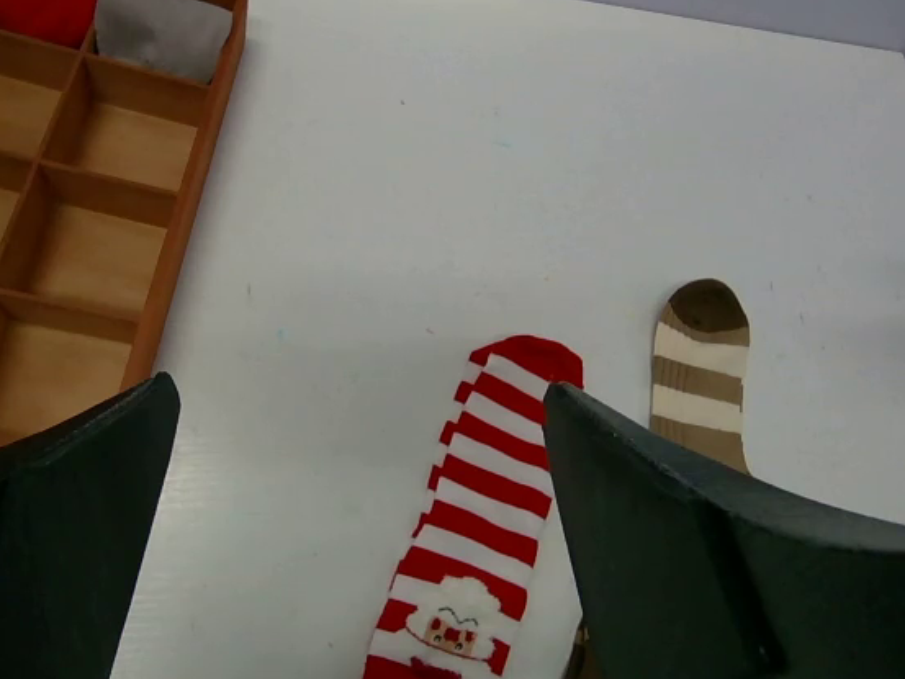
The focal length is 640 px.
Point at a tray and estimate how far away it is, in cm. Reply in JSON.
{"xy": [35, 170], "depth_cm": 37.4}
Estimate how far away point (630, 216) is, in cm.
53.2
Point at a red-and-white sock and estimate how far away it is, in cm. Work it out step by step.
Pixel: (454, 612)
Opposite edges: (424, 513), (536, 550)
Size in the image = sqrt((536 - 424)**2 + (550 - 513)**2) = 118 px
Actual size ~ 7.4 cm
Depth = focal length * actual size / size in the image = 640 * 7.4 / 118 = 40.1 cm
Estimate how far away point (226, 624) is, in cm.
35.7
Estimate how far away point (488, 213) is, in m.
0.498
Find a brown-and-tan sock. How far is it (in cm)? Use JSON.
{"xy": [701, 350], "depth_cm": 48.7}
